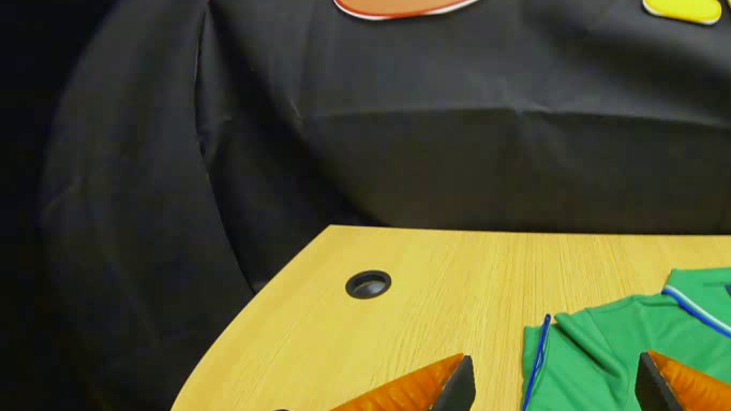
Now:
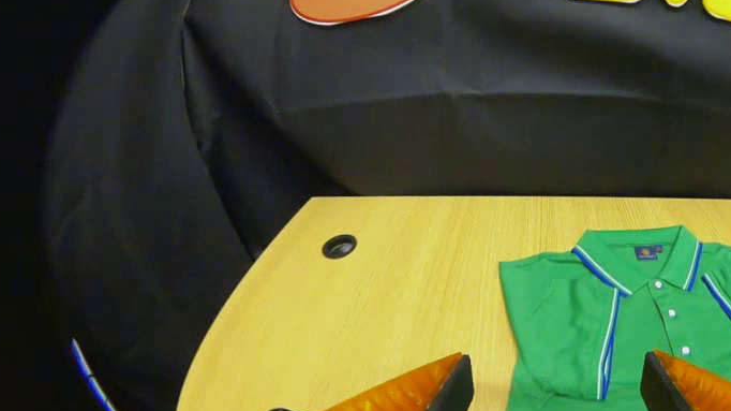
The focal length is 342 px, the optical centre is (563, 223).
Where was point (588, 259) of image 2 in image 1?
[686, 300]
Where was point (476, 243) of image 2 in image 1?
[544, 284]
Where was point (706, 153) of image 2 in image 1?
out of view
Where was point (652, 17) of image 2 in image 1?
[727, 40]
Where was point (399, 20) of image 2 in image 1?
[458, 21]
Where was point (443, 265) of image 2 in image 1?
[511, 311]
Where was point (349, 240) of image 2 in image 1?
[381, 278]
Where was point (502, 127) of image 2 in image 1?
[570, 151]
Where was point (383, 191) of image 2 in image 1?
[419, 222]
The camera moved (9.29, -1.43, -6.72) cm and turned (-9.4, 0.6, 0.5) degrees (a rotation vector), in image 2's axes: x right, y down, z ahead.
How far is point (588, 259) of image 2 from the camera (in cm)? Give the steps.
Same point in image 1: (686, 300)
Lens distortion: too large to triangulate
Estimated depth ≈ 40.6 cm
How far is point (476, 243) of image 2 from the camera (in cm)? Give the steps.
Same point in image 1: (544, 284)
Lens distortion: too large to triangulate
Estimated depth ≈ 43.5 cm
